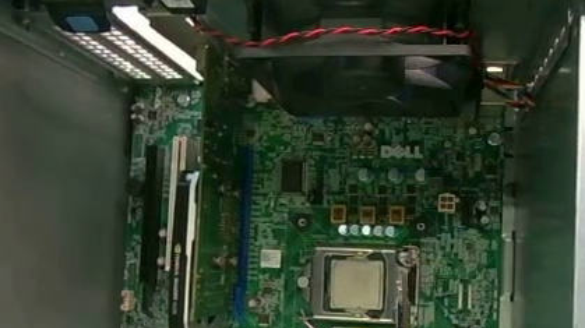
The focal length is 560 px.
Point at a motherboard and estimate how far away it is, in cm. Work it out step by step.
Position in the image: (271, 222)
Edges: (127, 255), (499, 284)
Apparent size = √((499 − 127)² + (284 − 255)²) = 373 px
Physical size ≈ 24.0 cm
Distance from the camera = focal length × physical size / apparent size = 560 × 24.0 / 373 = 36.0 cm
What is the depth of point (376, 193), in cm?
34.9
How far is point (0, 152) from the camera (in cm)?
26.2
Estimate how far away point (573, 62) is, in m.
0.209
